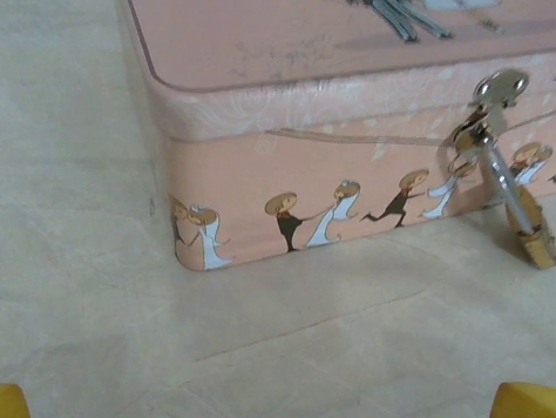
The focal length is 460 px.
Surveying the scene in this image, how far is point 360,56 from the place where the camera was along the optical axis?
158 millimetres

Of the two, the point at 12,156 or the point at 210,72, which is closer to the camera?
the point at 210,72

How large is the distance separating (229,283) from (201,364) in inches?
1.49

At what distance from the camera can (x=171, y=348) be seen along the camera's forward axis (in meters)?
0.168

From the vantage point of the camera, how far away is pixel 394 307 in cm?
19.1

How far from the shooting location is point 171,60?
0.145 meters

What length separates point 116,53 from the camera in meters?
0.316

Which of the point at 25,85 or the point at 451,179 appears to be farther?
the point at 25,85

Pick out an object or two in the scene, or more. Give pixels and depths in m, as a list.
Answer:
- tiny brass padlock (533,242): 0.197 m
- pink picture case (273,24): 0.170 m

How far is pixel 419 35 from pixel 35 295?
0.178 m

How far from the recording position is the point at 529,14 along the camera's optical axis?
196 mm

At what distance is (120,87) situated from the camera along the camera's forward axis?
0.287m

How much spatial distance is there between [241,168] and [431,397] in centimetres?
10.7

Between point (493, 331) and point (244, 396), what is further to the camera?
point (493, 331)

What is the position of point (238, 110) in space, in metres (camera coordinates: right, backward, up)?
(-0.012, -0.141, 0.029)

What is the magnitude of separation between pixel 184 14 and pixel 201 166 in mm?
59

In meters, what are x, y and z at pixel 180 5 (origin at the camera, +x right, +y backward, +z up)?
(-0.037, -0.174, 0.076)

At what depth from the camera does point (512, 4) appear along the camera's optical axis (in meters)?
0.203
